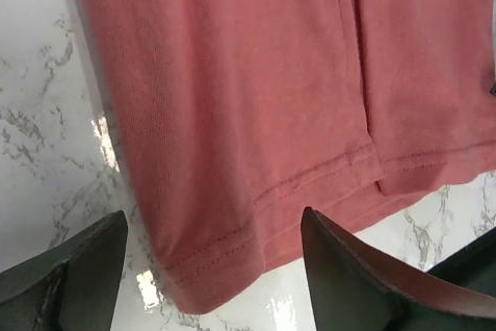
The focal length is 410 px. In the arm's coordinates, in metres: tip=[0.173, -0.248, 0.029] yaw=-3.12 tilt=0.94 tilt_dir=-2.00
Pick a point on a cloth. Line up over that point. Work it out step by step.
Cloth: pixel (227, 23)
Spot straight below the gripper: (199, 218)
Offset right in the picture ≈ 0.015 m
Offset up in the picture ≈ 0.077 m
Picture right, in the arm's axes = (cos(yaw), sin(yaw)) = (cos(-3.12), sin(-3.12)) = (-1.000, -0.022)
Picture up, in the arm's axes = (-sin(yaw), cos(yaw)) = (0.022, -1.000)
Move = offset right × picture right + offset up × picture up = 0.015 × (-1.000, -0.022) + 0.077 × (0.022, -1.000) = (-0.013, -0.077) m
New position = tip + move = (0.173, -0.248) + (-0.013, -0.077) = (0.160, -0.325) m
Length of the move = √((-0.013)² + (-0.077)²) = 0.078 m
Lined up before moving (within 0.02 m)? 0.078 ≥ 0.02, so no
